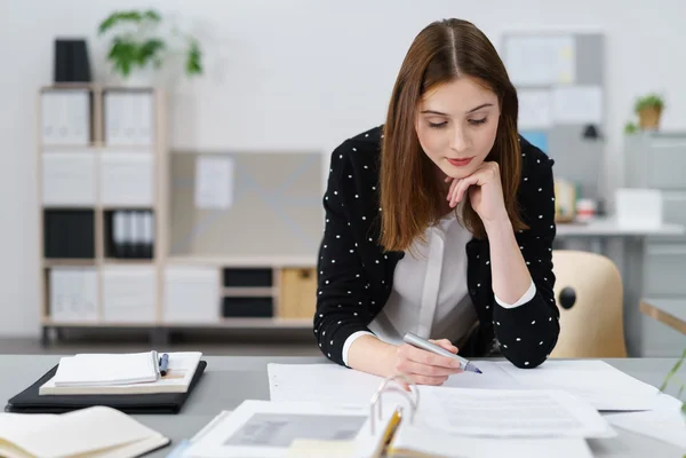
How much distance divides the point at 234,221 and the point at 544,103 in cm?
206

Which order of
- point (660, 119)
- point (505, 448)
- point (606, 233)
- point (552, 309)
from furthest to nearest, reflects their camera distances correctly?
1. point (660, 119)
2. point (606, 233)
3. point (552, 309)
4. point (505, 448)

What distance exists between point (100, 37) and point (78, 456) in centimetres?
425

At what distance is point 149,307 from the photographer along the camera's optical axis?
14.9 ft

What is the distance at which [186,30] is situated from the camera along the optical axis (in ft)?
15.6

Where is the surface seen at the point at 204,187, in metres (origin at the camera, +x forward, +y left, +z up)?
(4.87, 0.87, 0.26)

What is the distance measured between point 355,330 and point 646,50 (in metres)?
3.98

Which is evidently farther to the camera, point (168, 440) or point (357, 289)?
point (357, 289)

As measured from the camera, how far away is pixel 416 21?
477cm

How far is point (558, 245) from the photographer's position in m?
4.46

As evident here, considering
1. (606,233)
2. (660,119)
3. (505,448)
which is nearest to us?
(505,448)

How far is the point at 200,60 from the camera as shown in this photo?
4770 mm

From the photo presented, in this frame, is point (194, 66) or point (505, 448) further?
point (194, 66)

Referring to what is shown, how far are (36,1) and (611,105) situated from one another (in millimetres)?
3557

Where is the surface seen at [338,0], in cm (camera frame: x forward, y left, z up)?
(476, 2, 139)

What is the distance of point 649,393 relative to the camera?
1212 millimetres

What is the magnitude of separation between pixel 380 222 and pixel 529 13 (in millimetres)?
3581

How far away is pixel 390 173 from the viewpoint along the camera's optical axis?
1553 millimetres

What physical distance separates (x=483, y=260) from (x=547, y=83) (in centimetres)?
350

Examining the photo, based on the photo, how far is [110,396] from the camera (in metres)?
1.16

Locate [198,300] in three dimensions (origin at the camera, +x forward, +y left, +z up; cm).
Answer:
(456, 84, -42)

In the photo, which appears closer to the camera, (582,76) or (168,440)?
(168,440)

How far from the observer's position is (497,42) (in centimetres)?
479
